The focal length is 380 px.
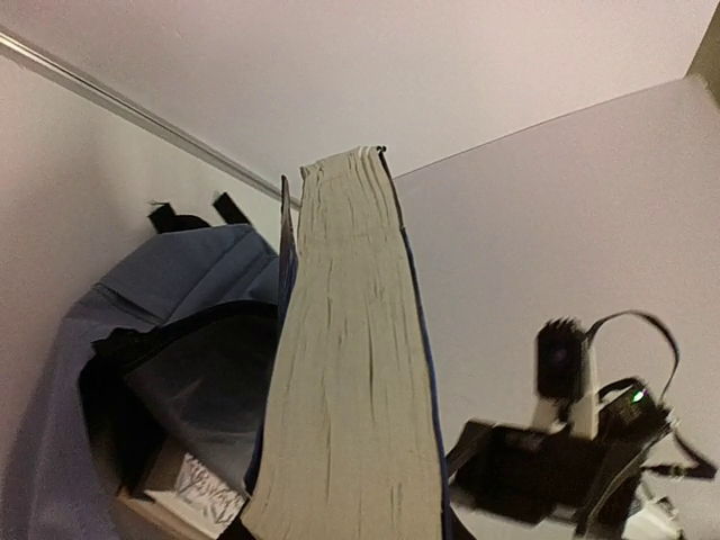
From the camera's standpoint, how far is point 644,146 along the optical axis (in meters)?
0.604

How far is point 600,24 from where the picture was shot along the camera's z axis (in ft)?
1.381

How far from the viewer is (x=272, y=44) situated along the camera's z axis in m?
0.377

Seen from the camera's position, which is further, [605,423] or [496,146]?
[496,146]

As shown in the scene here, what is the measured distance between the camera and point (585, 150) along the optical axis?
65.5 cm

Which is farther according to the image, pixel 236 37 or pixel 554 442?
pixel 236 37

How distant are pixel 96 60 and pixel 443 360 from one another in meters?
0.720

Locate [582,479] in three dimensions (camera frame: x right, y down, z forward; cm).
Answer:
(13.8, 12.9, 17.4)

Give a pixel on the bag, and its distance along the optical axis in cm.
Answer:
[180,281], 26.7 cm

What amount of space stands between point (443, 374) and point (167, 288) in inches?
22.60

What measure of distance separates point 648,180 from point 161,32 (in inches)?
33.16

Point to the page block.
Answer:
[349, 371]

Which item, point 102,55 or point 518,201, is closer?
point 102,55

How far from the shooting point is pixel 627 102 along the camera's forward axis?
0.626 meters

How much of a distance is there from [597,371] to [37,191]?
829 millimetres

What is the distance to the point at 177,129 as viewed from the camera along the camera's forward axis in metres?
0.440

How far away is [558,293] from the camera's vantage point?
0.643m

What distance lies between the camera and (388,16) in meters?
0.376

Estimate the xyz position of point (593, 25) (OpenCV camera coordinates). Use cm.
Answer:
(37.0, -36.2, 42.5)
